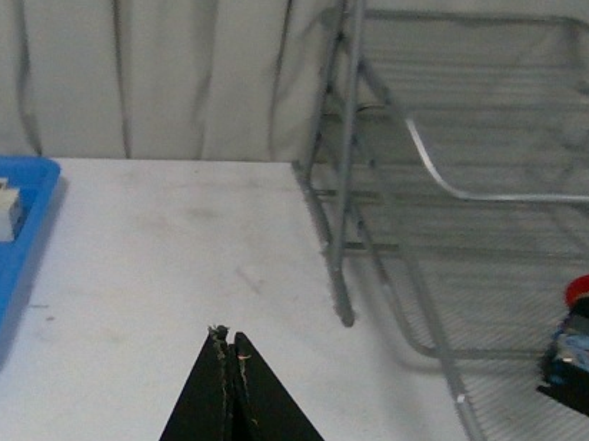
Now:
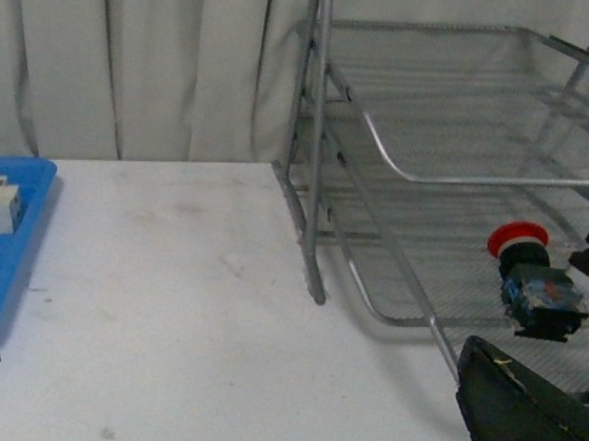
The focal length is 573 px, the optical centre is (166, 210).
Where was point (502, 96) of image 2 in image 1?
[545, 93]
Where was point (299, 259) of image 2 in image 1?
[323, 272]
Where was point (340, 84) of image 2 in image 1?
[376, 85]
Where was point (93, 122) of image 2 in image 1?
[100, 119]
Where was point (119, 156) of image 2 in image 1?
[127, 155]
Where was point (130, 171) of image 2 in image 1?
[140, 172]
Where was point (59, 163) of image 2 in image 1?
[63, 162]
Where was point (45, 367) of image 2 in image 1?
[44, 398]
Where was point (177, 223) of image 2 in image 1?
[190, 230]
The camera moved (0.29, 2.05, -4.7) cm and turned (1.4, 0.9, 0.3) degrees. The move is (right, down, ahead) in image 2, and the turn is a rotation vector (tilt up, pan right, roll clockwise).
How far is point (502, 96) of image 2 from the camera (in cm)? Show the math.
Same point in image 1: (545, 93)
Lens distortion: small
With the camera's turn undone = (545, 93) rotated by (-1.4, -0.9, -0.3) degrees = (530, 107)
Shift in x = 530 - 502 = 28 px
Pixels from centre = 530 - 166 = 364 px
Depth = (focal length * move right - pixels from centre * move ahead) / shift = (573 * 0.29 - 364 * (-4.7)) / 28 = (166.17 - (-1710.8)) / 28 = 1876.97 / 28 = 67.0 cm
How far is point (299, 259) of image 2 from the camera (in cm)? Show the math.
Same point in image 1: (323, 272)
Lens distortion: small
With the camera's turn undone = (323, 272) rotated by (-1.4, -0.9, -0.3) degrees = (314, 285)
Shift in y = 285 - 259 = 26 px
Pixels from centre = 285 - 210 = 75 px
Depth = (focal length * move down - pixels from centre * move ahead) / shift = (573 * 2.05 - 75 * (-4.7)) / 26 = (1174.65 - (-352.5)) / 26 = 1527.15 / 26 = 58.7 cm
